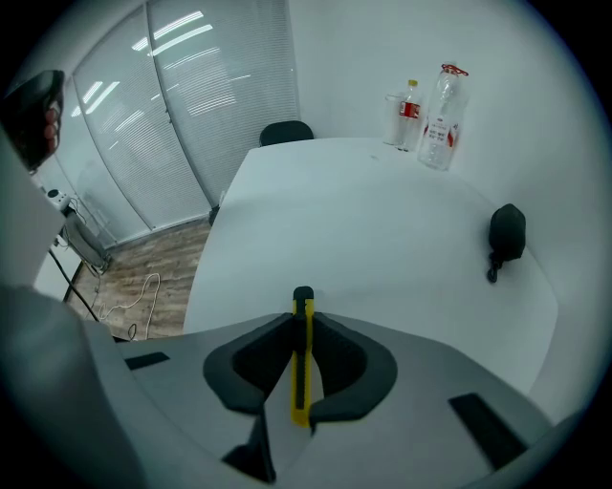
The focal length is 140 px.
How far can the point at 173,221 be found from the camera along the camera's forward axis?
5.105 ft

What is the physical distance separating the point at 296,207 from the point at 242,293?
146 mm

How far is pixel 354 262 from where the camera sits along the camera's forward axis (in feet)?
0.499

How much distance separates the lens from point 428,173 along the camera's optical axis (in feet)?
0.952

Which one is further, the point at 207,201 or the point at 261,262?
the point at 207,201

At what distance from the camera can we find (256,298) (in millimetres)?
133

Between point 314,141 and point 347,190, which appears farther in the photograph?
point 314,141

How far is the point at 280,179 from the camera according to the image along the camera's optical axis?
0.959 ft

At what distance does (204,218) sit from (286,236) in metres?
2.001

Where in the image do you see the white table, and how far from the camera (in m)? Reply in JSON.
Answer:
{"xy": [363, 229], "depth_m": 0.181}

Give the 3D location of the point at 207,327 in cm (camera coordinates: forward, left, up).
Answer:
(11.5, 9.8, -8.4)

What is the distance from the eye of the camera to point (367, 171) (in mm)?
292

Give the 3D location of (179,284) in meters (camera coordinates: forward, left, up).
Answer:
(1.102, 1.219, -0.400)

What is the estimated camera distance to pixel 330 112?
87.9cm

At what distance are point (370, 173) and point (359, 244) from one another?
0.692ft

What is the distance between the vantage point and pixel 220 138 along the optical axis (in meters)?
1.039

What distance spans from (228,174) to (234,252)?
153.9 centimetres

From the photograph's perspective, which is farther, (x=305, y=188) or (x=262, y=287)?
(x=305, y=188)
